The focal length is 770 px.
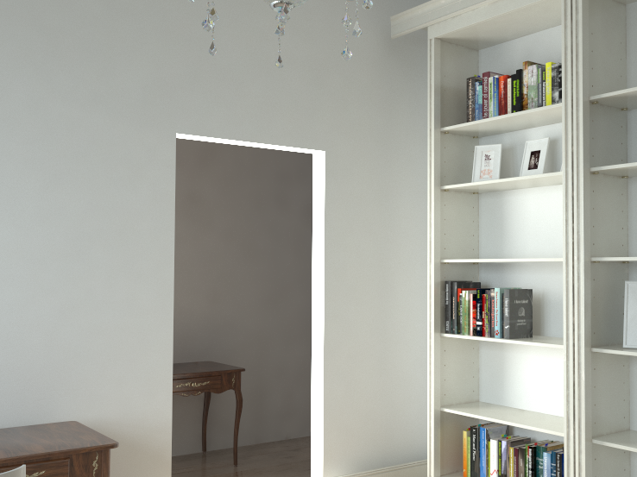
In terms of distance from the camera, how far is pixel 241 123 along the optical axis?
13.2 ft

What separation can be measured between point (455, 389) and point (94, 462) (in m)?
2.13

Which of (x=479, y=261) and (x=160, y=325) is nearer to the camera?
(x=160, y=325)

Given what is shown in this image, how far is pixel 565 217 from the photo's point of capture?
11.5 ft

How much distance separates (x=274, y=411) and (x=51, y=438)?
3074 millimetres

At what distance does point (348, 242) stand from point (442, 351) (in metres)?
0.81

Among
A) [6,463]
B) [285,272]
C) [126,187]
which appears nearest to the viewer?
[6,463]

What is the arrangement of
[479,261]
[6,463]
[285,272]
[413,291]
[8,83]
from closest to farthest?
[6,463]
[8,83]
[479,261]
[413,291]
[285,272]

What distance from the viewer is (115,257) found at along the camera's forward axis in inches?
142

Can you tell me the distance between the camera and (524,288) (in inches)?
164

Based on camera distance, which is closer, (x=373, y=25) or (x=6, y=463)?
(x=6, y=463)

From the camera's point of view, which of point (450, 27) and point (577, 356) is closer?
point (577, 356)

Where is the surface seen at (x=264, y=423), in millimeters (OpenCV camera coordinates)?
(-415, 1431, 5909)

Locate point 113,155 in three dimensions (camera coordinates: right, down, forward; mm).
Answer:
(-961, -389, 3625)

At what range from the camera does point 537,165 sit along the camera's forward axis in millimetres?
3966

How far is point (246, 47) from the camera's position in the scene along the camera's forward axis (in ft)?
13.3

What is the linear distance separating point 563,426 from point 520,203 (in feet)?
4.03

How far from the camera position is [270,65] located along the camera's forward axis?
4135 mm

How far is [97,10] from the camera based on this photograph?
3.60 meters

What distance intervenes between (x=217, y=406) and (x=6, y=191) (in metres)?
2.82

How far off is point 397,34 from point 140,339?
227cm

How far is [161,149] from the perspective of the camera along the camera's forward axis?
148 inches

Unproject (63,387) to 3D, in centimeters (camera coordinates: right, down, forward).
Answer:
(-114, 67, 346)
